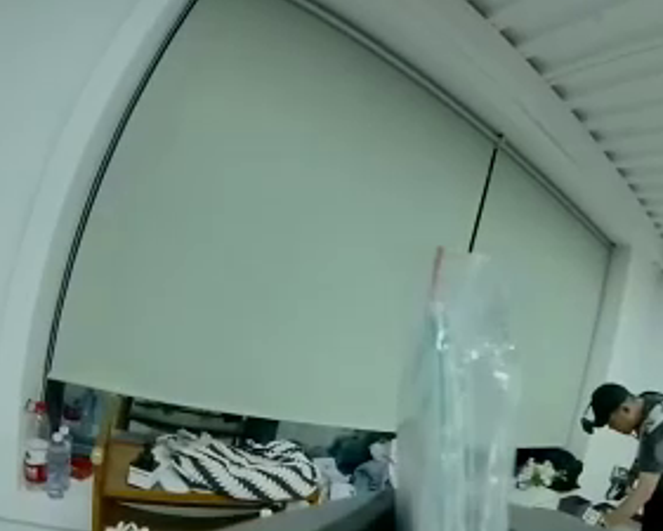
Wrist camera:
estimated 3D distance, point (307, 173) to point (527, 411)	7.2 feet
estimated 3D distance, point (510, 135) to point (305, 102)	4.3 feet
estimated 3D distance, point (173, 251) to point (369, 468)	4.6 feet
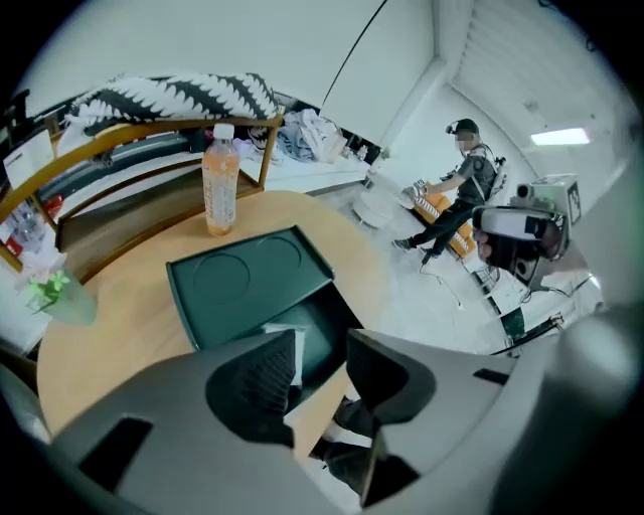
estimated 3D distance, point (312, 205) to point (441, 174)	11.8 feet
estimated 3D distance, the bottle at pixel (219, 182) to point (446, 337)	5.9 feet
estimated 3D distance, point (407, 234) to point (412, 324)	4.7 feet
